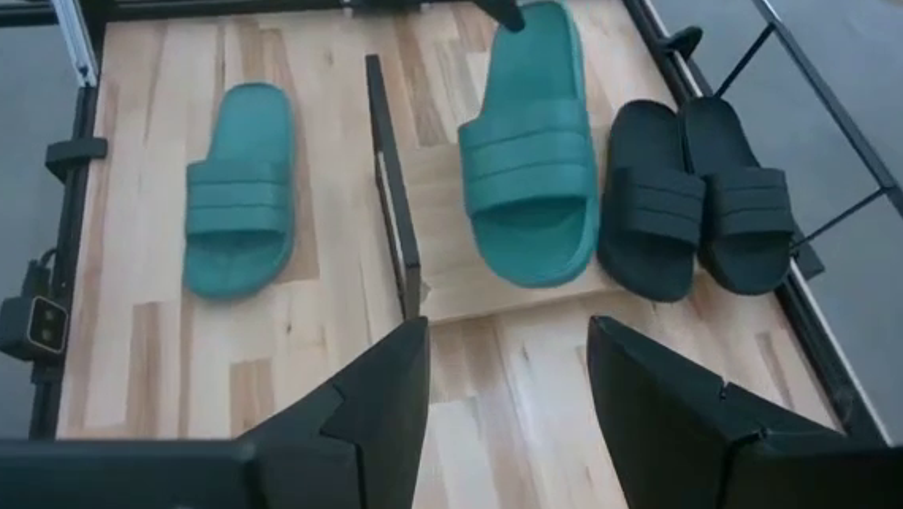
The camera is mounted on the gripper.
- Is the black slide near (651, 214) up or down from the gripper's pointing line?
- Down.
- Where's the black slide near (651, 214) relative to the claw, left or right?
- Right.
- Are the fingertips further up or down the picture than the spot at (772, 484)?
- Up.
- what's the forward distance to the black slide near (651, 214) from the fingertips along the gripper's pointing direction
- Approximately 37.2 cm.
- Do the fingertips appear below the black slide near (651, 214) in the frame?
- Yes.
